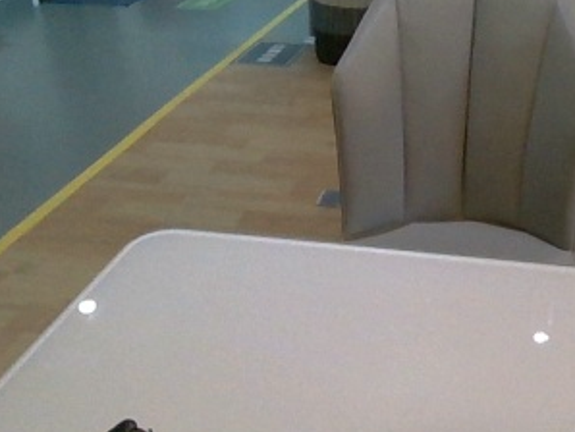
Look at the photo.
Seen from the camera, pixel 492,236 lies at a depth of 145.0 centimeters.
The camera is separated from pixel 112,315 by 77.2 centimeters.
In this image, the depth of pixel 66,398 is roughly 66.4 centimeters.
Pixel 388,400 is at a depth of 62.6 centimeters.
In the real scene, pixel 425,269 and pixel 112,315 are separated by 31.9 centimeters, point to point.
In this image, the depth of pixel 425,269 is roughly 80.8 centimeters.
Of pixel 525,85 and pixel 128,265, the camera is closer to pixel 128,265.
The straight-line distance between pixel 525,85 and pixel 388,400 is 89.9 centimeters.
